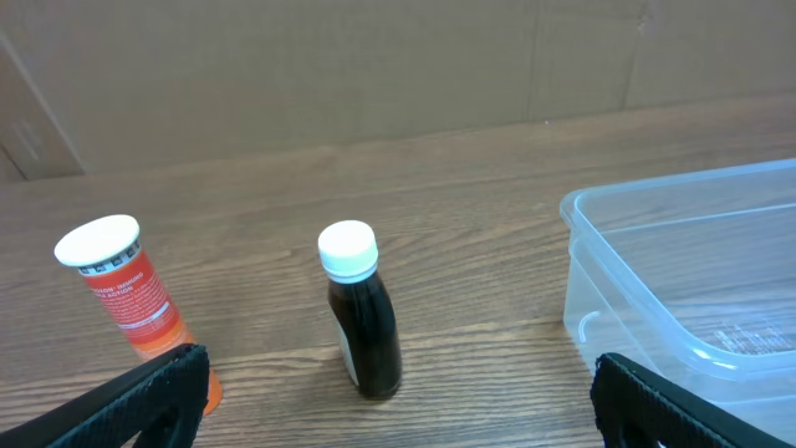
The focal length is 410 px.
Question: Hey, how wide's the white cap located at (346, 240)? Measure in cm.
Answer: Approx. 2.8 cm.

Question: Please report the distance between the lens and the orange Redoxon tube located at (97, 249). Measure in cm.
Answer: Approx. 18.0 cm.

